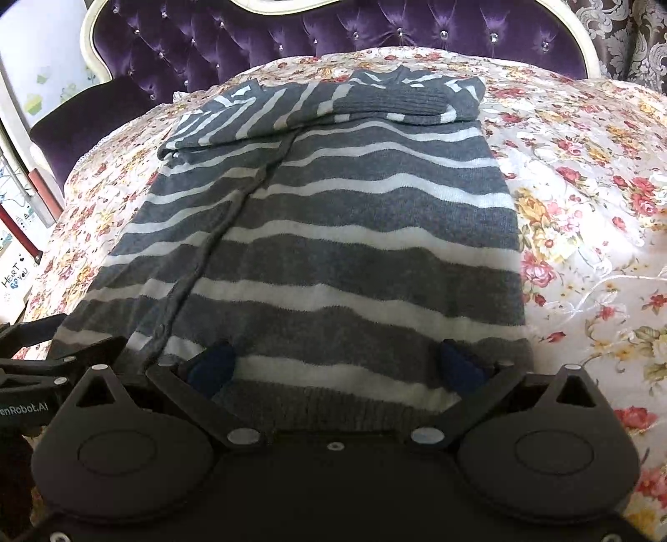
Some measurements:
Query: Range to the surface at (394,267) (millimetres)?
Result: 150
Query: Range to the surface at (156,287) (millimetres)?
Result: 171
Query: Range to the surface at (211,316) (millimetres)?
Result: 150
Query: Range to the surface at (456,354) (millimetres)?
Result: 108
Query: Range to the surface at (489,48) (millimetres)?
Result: 418
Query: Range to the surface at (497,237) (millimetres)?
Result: 158
